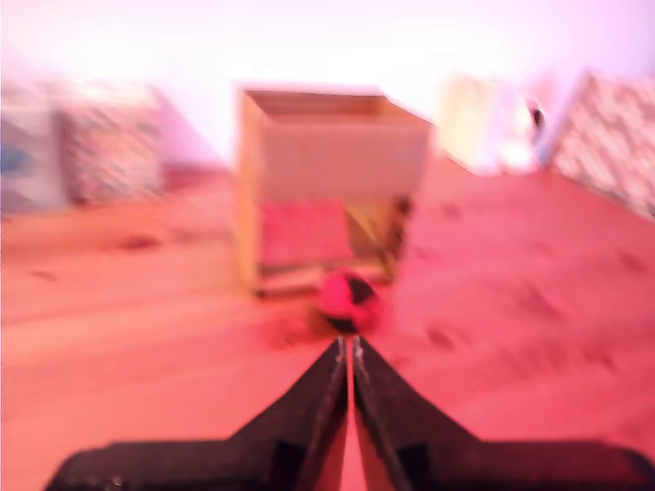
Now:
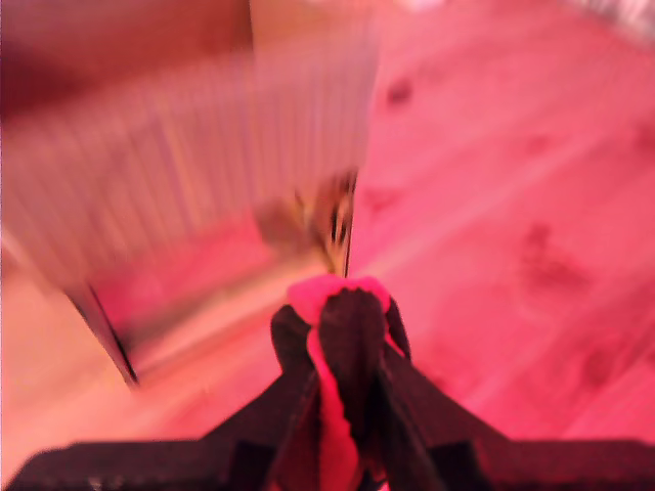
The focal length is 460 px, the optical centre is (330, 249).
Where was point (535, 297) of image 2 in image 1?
[523, 318]
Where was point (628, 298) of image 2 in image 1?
[591, 333]
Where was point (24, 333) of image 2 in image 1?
[197, 261]
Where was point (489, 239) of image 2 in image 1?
[497, 285]
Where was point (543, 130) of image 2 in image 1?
[551, 243]
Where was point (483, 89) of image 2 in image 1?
[511, 215]
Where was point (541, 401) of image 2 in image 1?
[514, 364]
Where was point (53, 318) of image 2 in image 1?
[215, 259]
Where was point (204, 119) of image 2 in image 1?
[354, 131]
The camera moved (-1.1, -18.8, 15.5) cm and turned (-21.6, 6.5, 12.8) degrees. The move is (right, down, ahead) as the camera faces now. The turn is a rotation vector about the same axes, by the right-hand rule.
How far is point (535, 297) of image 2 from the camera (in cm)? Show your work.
Match in image 1: (523, 318)
Lens distortion: small
Corrected for the turn = (523, 318) rotated by (21.6, -6.5, -12.8) degrees = (460, 105)
Disparity in y = 105 − 297 = -192 px
Pixels from centre = 105 − 249 = -144 px
Depth = (focal length × move down − pixels from centre × move ahead) ÷ disparity = (460 × (-18.8) − (-144) × 15.5) ÷ (-192) = (-8648 − (-2232)) ÷ (-192) = -6416 ÷ (-192) = 33.4 cm
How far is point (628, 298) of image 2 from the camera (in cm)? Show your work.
Match in image 1: (591, 333)
Lens distortion: small
Corrected for the turn = (591, 333) rotated by (21.6, -6.5, -12.8) degrees = (524, 106)
Disparity in y = 106 − 298 = -192 px
Pixels from centre = 106 − 249 = -143 px
Depth = (focal length × move down − pixels from centre × move ahead) ÷ disparity = (460 × (-18.8) − (-143) × 15.5) ÷ (-192) = (-8648 − (-2216.5)) ÷ (-192) = -6431.5 ÷ (-192) = 33.5 cm
